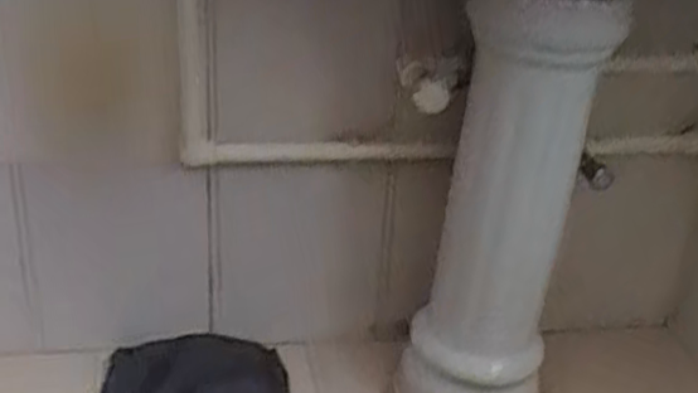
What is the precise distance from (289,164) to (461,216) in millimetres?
252

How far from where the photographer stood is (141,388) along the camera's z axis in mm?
1167

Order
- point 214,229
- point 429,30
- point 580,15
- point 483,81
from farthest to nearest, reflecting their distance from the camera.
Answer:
1. point 214,229
2. point 429,30
3. point 483,81
4. point 580,15

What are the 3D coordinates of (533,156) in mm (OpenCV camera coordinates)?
(210, -45, 1045)

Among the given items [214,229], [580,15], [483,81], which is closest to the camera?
[580,15]

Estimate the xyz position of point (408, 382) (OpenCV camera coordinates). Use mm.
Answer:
(86, 266, 1312)

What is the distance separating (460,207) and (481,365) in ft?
0.725

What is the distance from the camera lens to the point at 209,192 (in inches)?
49.37

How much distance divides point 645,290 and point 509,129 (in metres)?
0.566

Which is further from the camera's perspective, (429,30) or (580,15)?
(429,30)

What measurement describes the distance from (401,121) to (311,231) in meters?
0.250

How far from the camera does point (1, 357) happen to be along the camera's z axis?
1.337 meters

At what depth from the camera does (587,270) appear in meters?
1.452

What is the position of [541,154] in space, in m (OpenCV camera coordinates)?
(0.218, -0.048, 1.041)

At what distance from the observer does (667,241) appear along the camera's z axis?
56.54 inches

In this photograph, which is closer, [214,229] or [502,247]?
[502,247]

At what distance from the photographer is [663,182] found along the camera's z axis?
1.387m

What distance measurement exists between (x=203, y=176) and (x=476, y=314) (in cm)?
40.1

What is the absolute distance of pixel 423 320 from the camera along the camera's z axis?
1.256 metres

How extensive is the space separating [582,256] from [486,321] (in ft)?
1.042

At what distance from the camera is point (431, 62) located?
123.0 centimetres

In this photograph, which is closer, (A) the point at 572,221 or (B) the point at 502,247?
(B) the point at 502,247

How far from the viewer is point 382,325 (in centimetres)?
142.1
